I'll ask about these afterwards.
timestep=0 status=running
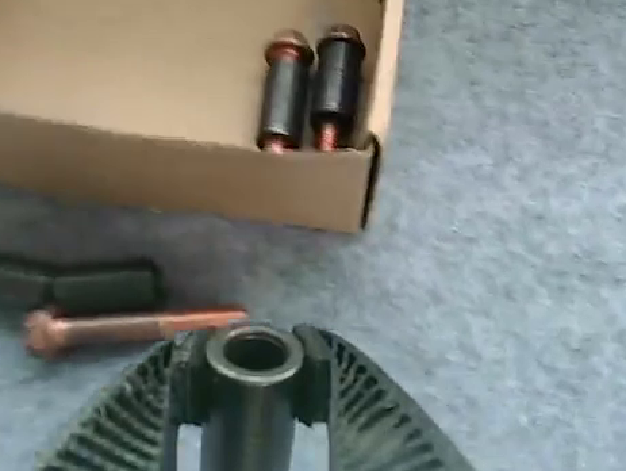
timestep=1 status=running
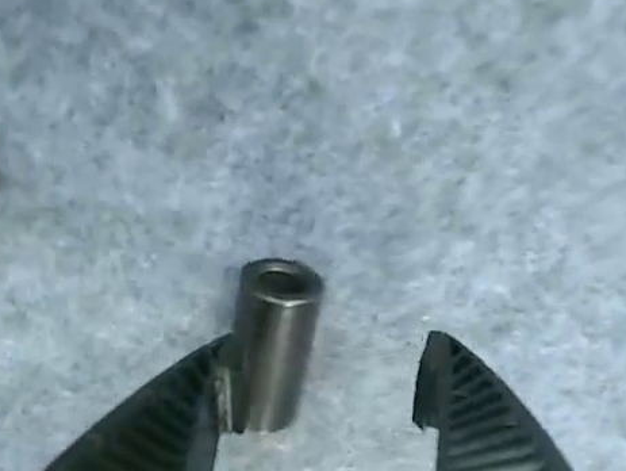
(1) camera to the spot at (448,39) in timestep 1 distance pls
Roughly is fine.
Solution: Looks like 115 millimetres.
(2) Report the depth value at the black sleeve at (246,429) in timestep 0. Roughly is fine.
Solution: I'd say 111 millimetres.
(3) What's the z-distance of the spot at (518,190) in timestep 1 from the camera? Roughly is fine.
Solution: Somewhere near 126 millimetres.
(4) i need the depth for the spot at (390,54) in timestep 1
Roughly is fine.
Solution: It's roughly 116 millimetres from the lens.
